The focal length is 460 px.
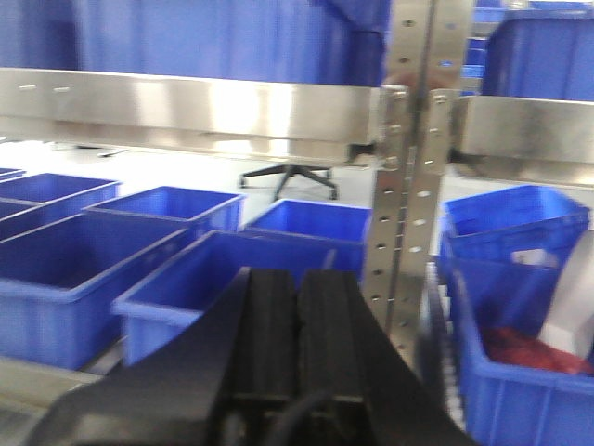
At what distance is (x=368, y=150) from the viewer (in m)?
0.669

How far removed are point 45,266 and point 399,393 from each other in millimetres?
1388

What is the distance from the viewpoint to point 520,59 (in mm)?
745

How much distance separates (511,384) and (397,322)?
0.623ft

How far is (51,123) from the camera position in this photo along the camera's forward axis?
72.6cm

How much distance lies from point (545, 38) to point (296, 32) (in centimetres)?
39.9

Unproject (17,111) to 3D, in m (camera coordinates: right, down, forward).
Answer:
(-0.425, -0.143, 0.732)

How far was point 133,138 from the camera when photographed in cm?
68.8

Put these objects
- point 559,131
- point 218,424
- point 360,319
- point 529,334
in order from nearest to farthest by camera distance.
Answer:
point 218,424 < point 360,319 < point 559,131 < point 529,334

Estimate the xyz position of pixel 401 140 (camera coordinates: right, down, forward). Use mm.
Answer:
(168, -88, 664)

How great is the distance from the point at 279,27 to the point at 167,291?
2.072ft

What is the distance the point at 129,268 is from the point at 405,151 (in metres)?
0.683

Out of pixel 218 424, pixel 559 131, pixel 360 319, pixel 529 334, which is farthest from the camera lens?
pixel 529 334

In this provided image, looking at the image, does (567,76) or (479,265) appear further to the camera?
(479,265)

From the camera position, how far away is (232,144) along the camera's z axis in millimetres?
652

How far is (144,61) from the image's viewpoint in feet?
2.343

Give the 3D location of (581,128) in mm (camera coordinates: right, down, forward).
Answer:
(375, -92, 584)

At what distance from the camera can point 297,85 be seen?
0.617 meters

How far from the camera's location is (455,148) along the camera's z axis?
65.5cm

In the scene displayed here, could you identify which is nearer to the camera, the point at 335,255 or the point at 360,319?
the point at 360,319

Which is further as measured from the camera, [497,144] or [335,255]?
[335,255]

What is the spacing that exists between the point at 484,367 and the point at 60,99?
772 mm

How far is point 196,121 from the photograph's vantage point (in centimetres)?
64.5
